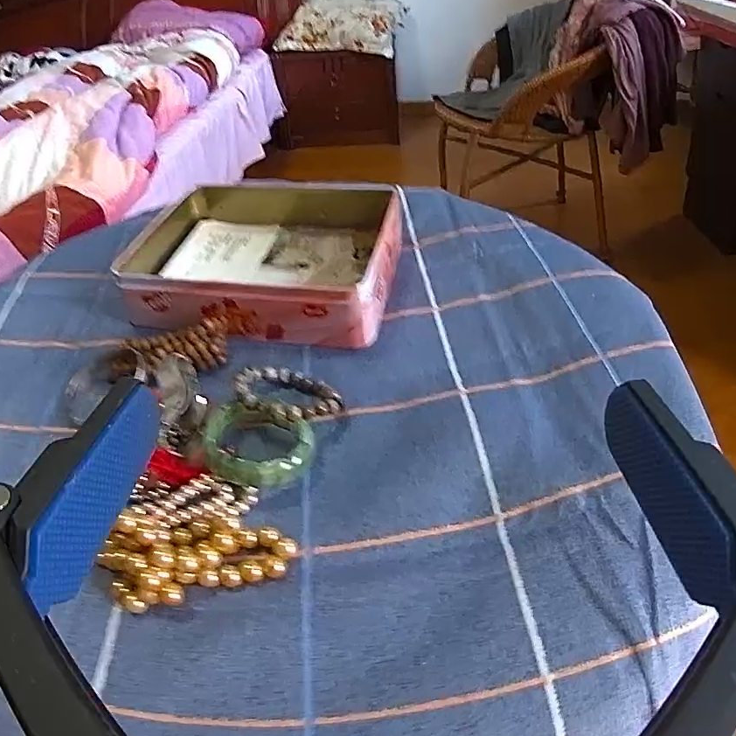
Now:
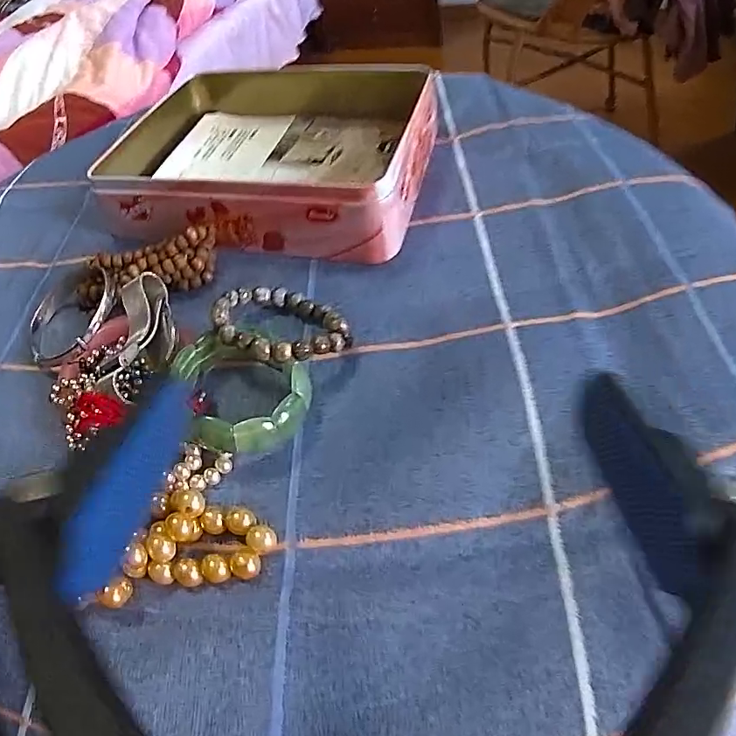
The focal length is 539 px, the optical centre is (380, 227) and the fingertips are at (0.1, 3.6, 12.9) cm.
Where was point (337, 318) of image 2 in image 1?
[331, 389]
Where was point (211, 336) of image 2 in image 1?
[233, 403]
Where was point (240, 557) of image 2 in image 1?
[271, 562]
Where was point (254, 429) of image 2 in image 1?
[276, 468]
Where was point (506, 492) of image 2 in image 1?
[466, 507]
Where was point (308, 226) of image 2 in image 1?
[303, 320]
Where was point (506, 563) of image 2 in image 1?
[469, 555]
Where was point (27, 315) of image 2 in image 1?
[61, 387]
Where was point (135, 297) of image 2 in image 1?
[170, 374]
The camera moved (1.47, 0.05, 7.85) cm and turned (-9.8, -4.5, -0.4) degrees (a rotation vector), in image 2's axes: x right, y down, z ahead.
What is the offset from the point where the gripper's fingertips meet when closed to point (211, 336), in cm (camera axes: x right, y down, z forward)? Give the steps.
Same point in image 1: (233, 403)
Lens distortion: large, but it mostly cancels out here
Corrected for the turn = (233, 403) rotated by (9.8, 4.5, 0.4) degrees = (282, 302)
Shift in x = 282 − 211 = 71 px
Pixels from centre = 282 − 380 = -98 px
Depth = (focal length × move right − pixels from centre × move ahead) ÷ shift = (539 × 1.47 − (-98) × 7.85) ÷ 71 = (792.33 − (-769.3)) ÷ 71 = 1561.63 ÷ 71 = 22.0 cm
Right of the camera ≈ -7.3 cm
Down from the camera ≈ 4.6 cm
Offset = (right, down, depth) − fingertips = (-7.3, 4.6, 22.0) − (0.1, 3.6, 12.9) = (-7.4, 1.0, 9.1) cm
Would the fingertips close on that exact spot? no
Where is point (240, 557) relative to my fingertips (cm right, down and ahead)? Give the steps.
Same point in image 1: (271, 562)
Lens distortion: too large to triangulate
Depth by eye ≈ 15.5 cm
Right of the camera ≈ -4.8 cm
Down from the camera ≈ 11.3 cm
Offset = (right, down, depth) − fingertips = (-4.8, 11.3, 15.5) − (0.1, 3.6, 12.9) = (-4.9, 7.7, 2.6) cm
Would the fingertips close on that exact spot? no
